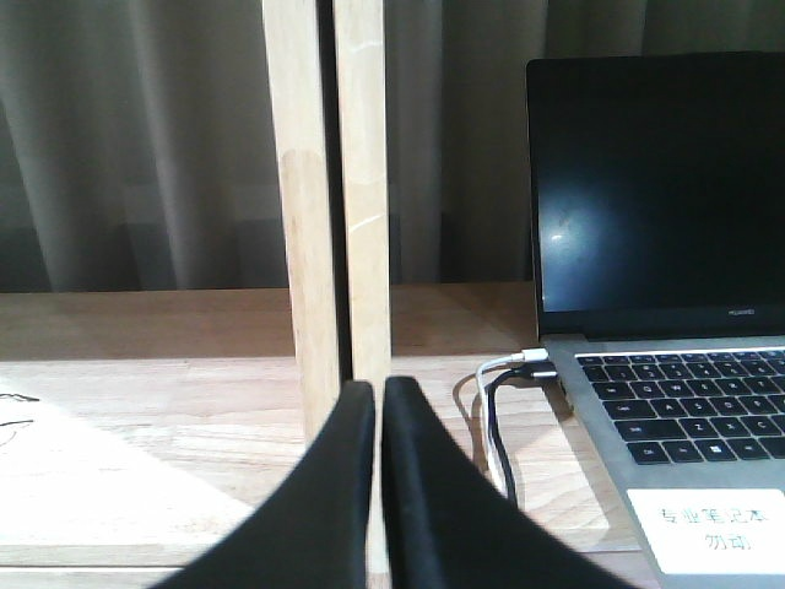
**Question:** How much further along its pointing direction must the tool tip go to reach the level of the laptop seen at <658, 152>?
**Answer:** 36.6 centimetres ahead.

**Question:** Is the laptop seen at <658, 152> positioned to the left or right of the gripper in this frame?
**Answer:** That's right.

